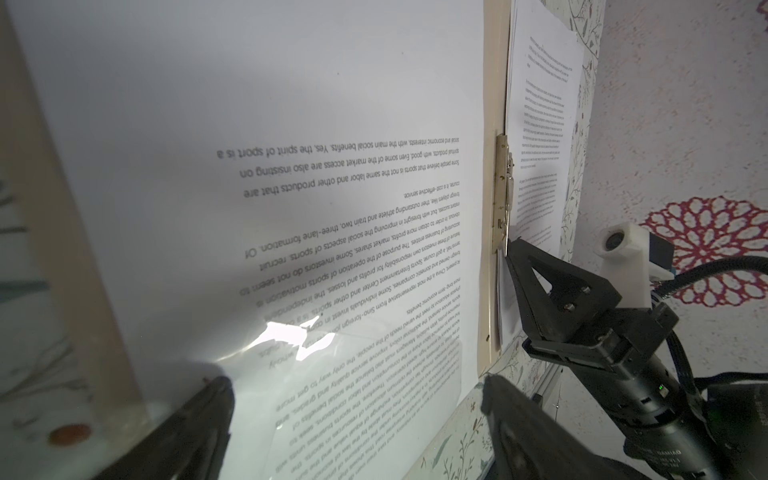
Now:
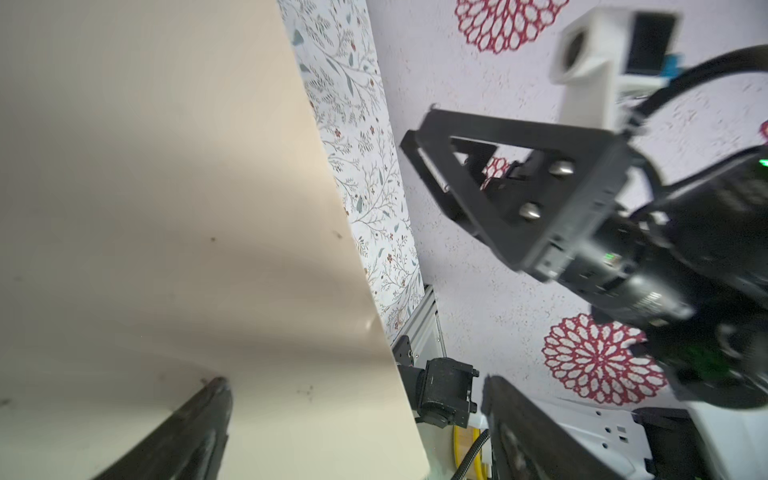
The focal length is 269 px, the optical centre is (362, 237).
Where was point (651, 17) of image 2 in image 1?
moved
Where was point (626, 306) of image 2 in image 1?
moved
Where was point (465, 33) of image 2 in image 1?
out of view
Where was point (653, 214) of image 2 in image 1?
moved
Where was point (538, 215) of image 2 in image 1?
moved
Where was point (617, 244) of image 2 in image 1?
moved
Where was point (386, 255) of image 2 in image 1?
hidden
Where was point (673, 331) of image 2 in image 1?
moved
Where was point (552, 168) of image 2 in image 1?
moved
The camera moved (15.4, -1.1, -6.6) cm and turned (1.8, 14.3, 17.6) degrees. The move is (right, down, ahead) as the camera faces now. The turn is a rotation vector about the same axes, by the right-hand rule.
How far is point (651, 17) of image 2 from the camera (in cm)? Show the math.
In image 1: it moved, so can't triangulate
Depth by eye ≈ 14.1 cm
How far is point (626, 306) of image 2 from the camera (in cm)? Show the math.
In image 1: it moved, so can't triangulate
Depth by eye ≈ 17.4 cm
